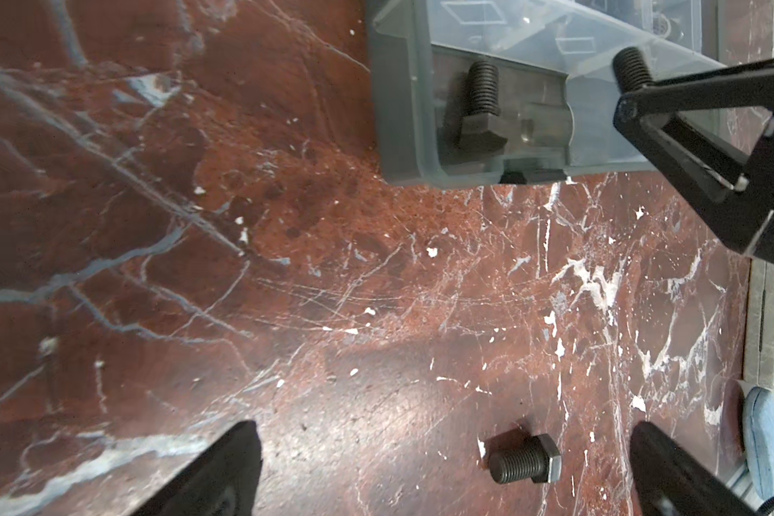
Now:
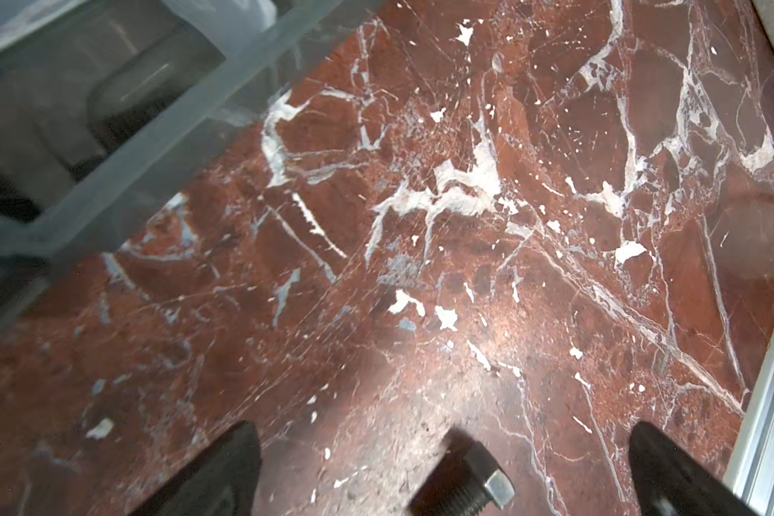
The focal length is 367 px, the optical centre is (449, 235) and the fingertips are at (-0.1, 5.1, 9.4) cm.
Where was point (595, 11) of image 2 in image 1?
[687, 256]
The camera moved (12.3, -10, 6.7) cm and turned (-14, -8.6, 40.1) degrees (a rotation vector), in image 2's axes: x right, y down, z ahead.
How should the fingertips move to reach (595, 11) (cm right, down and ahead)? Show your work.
Match in image 1: (687, 256)
Lens distortion: small
With the camera's turn undone = (687, 256) rotated by (14, 8.6, -40.1) degrees = (707, -44)
Parallax in x = 707 − 595 = 112 px
Pixels from centre = 707 − 449 = 258 px
Depth = (focal length × move right − pixels from centre × move ahead) / parallax = (367 × 12.3 − 258 × 6.7) / 112 = (4514.1 − 1728.6) / 112 = 2785.5 / 112 = 24.9 cm
Right of the camera ≈ 9.9 cm
Down from the camera ≈ -14.3 cm
Offset = (right, down, depth) − fingertips = (9.9, -14.3, 24.9) − (-0.1, 5.1, 9.4) = (10.0, -19.4, 15.5) cm
Is that point where the fingertips would close? no
